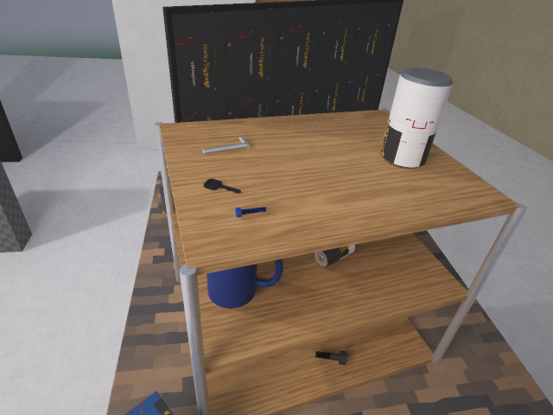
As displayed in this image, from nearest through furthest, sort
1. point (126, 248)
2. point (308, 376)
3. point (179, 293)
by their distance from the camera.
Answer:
point (308, 376), point (179, 293), point (126, 248)

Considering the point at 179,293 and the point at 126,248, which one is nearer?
the point at 179,293

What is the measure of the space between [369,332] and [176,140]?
19.02 inches

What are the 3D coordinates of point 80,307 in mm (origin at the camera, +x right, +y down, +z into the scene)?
(-838, 428, 1620)

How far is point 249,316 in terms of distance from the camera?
1.646 feet

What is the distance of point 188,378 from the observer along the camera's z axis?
61.2cm

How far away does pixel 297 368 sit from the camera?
2.046 feet

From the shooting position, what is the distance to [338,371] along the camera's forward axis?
623 millimetres

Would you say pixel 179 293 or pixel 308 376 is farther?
pixel 179 293

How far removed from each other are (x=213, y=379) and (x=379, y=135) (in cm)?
47.8

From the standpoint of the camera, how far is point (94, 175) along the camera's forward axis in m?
2.454

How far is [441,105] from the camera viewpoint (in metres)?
0.460

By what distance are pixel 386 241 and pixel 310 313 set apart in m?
0.216

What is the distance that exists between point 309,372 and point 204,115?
18.50 inches

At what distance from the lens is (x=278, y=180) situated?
467 mm

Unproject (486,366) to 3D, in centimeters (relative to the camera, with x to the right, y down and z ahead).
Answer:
(37.9, 28.7, 65.5)

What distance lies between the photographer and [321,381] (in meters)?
0.607

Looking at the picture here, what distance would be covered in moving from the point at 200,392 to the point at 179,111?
41.3 centimetres

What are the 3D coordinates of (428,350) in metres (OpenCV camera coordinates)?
(0.277, 0.260, 0.664)

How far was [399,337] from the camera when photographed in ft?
2.241

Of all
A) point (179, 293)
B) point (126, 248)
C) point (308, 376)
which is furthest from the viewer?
point (126, 248)

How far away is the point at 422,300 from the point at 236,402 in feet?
1.062
